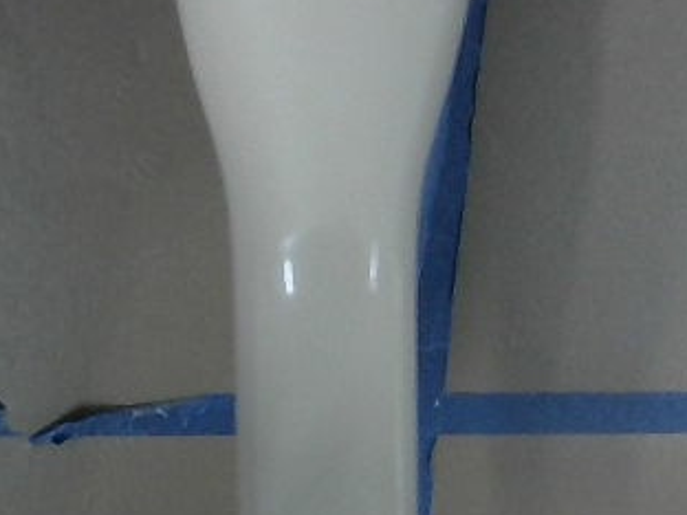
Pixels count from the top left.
For this image, determine the depth of the spot at x=170, y=23. [cm] Return JSON.
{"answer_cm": 17.4}
Give the 3D distance separating the spot at x=648, y=7 and the spot at x=42, y=381. [cm] Return JSON.
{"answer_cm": 13.2}
How far does the spot at x=42, y=381 lie from the point of view of this shot, in cm? Return JSON.
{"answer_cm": 19.7}
